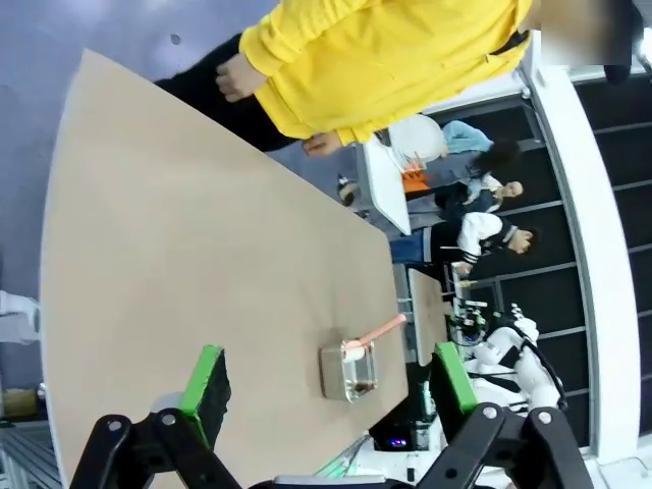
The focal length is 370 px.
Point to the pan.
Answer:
[348,369]

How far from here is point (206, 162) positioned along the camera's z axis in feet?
1.68

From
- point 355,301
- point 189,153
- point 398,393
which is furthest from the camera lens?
point 398,393

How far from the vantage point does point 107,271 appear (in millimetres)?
337

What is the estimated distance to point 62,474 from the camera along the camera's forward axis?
0.23 metres

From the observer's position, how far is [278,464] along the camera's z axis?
1.703 feet

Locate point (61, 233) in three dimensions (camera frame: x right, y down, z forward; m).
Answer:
(-0.251, -0.016, 0.292)

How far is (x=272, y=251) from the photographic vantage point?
2.072 feet

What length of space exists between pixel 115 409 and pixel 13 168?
3.568ft

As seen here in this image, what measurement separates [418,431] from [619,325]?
10.532ft

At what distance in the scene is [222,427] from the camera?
43.6 centimetres

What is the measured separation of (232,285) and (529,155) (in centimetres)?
491.6

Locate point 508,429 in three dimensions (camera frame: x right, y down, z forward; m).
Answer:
(0.054, 0.052, 0.090)

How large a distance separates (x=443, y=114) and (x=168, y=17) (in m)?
4.30

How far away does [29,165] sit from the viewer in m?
0.94

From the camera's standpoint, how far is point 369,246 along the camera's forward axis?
1.13 m

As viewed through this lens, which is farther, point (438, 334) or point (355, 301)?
point (438, 334)

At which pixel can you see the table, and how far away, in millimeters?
(183, 234), 450 millimeters

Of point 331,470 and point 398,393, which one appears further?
point 398,393
